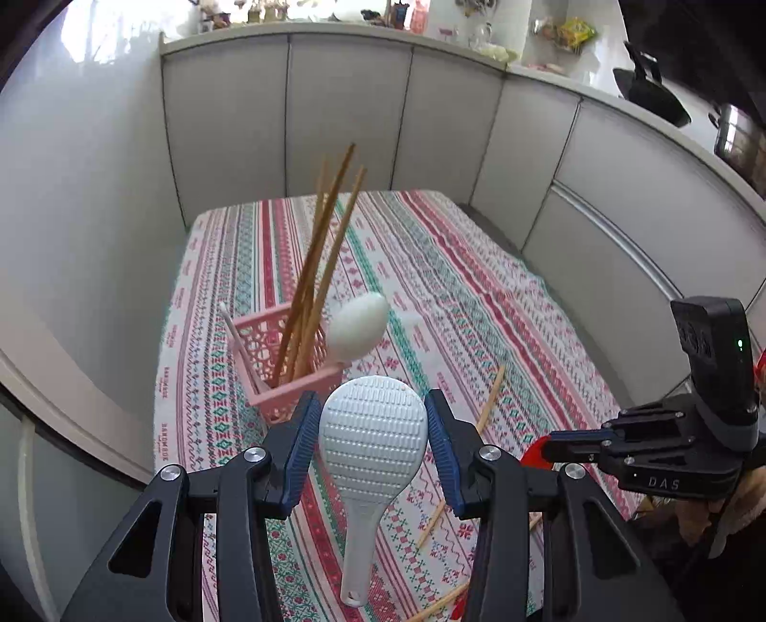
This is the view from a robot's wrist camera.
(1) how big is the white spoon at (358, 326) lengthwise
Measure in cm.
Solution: close to 5.8 centimetres
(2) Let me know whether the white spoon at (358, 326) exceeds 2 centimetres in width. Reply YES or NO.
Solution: YES.
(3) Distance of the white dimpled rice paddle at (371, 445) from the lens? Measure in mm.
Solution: About 101 millimetres from the camera.
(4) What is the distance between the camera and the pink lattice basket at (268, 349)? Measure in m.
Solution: I'd say 0.256 metres.
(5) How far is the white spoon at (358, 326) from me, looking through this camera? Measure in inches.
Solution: It's about 7.6 inches away.
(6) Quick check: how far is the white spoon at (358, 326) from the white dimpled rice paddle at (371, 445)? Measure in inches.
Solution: Roughly 4.0 inches in a straight line.
